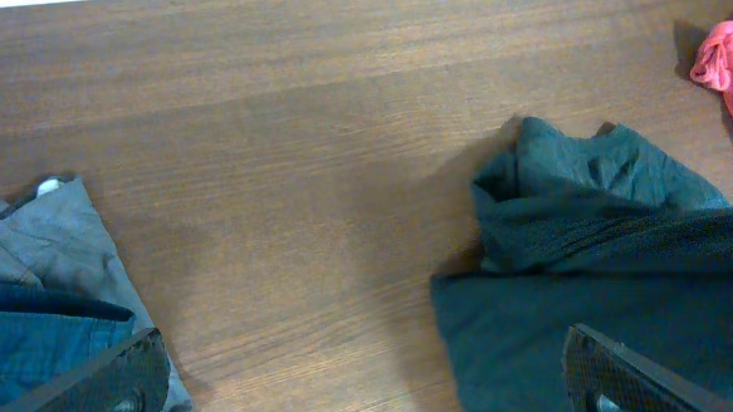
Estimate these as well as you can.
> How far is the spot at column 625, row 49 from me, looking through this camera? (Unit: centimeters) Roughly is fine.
I'd say 55 centimeters.
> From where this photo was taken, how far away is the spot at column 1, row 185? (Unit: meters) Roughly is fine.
Looks like 0.38 meters.
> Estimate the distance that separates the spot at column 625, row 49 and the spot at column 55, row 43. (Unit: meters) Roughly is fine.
Estimated: 0.69 meters.
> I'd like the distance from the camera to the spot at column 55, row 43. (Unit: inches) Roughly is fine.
Depth: 17 inches.
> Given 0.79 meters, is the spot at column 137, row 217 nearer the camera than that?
Yes
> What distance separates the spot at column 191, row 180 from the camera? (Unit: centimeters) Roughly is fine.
That's 41 centimeters.
